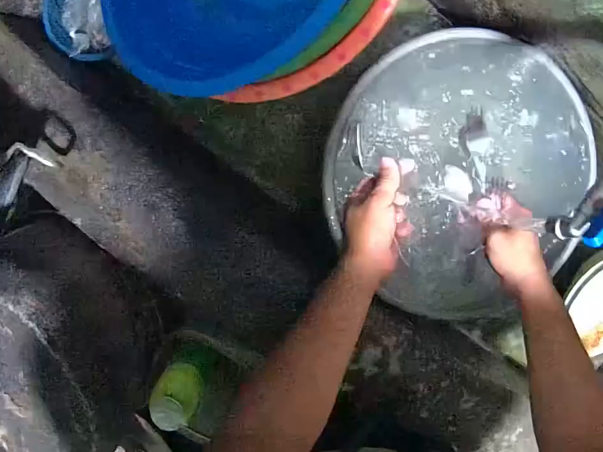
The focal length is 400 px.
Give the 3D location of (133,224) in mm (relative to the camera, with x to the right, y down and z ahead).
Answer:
(-192, -1, 419)

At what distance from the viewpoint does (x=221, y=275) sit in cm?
44.8

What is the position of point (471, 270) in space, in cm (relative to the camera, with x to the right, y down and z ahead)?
(22.6, 6.1, 49.1)

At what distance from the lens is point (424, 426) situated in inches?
19.44

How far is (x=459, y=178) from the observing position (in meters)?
0.455

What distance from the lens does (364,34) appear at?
0.310 meters

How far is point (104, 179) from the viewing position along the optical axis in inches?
16.00

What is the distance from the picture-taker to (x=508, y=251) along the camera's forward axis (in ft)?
1.301

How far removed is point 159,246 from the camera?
1.399ft

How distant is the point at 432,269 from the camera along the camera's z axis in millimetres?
477

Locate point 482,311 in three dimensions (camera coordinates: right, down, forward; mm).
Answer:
(246, 121, 497)

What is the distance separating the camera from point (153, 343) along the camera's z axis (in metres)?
0.447
